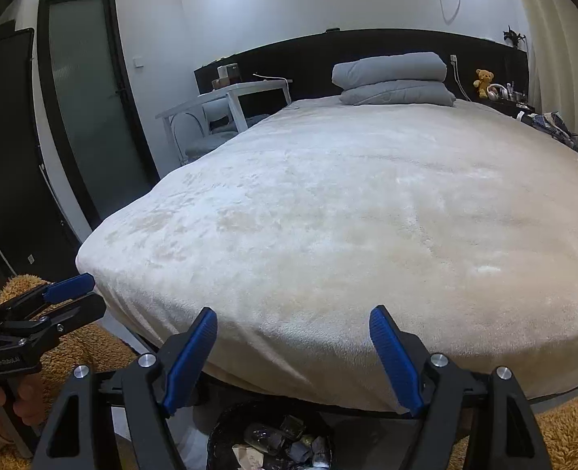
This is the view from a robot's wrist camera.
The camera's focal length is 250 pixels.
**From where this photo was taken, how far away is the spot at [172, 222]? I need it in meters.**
0.359

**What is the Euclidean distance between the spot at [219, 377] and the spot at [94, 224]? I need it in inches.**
58.9

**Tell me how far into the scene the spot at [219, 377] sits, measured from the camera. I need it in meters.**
0.281

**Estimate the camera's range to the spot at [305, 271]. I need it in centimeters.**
23.0

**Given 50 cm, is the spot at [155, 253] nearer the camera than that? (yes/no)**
yes

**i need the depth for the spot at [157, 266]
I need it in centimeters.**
28.0

